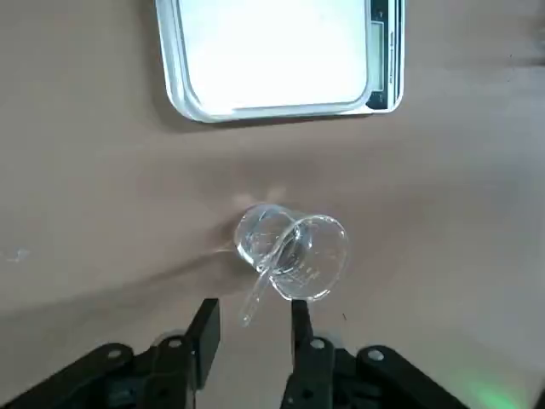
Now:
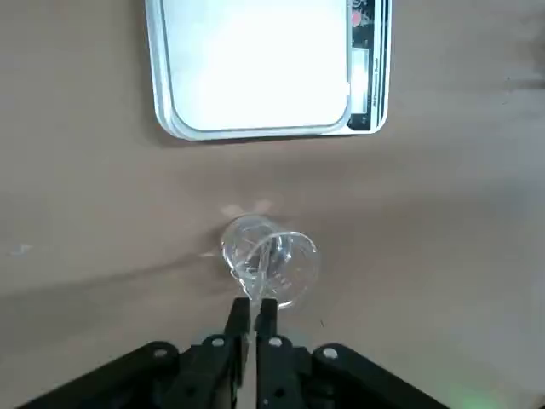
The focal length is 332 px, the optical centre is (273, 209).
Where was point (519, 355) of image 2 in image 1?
[529, 337]
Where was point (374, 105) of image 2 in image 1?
[390, 82]
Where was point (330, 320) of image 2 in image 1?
[352, 314]
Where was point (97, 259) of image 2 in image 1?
[103, 262]
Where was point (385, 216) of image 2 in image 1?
[401, 201]
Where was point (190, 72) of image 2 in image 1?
[204, 43]
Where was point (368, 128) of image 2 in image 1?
[385, 106]
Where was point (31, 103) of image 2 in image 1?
[19, 84]
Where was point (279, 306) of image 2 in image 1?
[311, 301]
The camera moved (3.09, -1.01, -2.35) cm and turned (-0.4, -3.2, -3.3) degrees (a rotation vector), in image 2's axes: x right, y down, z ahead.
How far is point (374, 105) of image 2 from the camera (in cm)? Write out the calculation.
Same point in image 1: (390, 82)
Lens distortion: small
With the camera's turn undone = (390, 82) rotated by (0.4, 3.2, 3.3) degrees = (419, 84)
Shift in x = 419 - 374 = 45 px
Pixels from centre = 419 - 273 = 146 px
Depth = (focal length · move right - pixels from centre · move ahead) / shift = (332 · 3.09 - 146 · (-2.35)) / 45 = (1025.88 - (-343.1)) / 45 = 1368.98 / 45 = 30.4 cm
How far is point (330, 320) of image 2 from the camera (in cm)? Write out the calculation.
Same point in image 1: (352, 314)
Lens distortion: small
With the camera's turn undone = (352, 314) rotated by (0.4, 3.2, 3.3) degrees = (365, 318)
Shift in x = 365 - 330 = 35 px
Pixels from centre = 365 - 273 = 92 px
Depth = (focal length · move right - pixels from centre · move ahead) / shift = (332 · 3.09 - 92 · (-2.35)) / 35 = (1025.88 - (-216.2)) / 35 = 1242.08 / 35 = 35.5 cm
